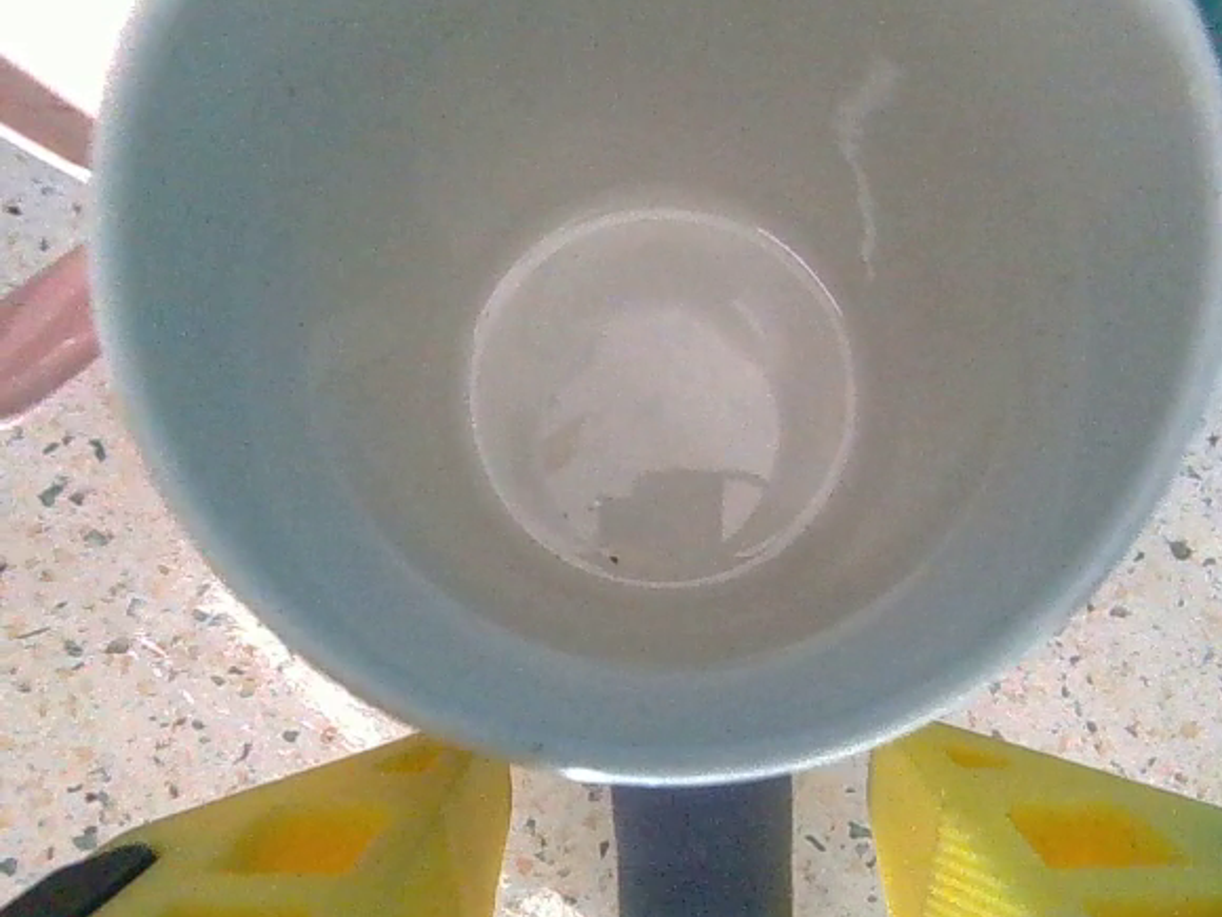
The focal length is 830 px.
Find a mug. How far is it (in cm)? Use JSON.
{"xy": [664, 363], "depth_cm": 14.7}
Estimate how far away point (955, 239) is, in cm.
9.4
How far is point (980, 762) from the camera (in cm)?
7.9
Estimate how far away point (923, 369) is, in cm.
10.8
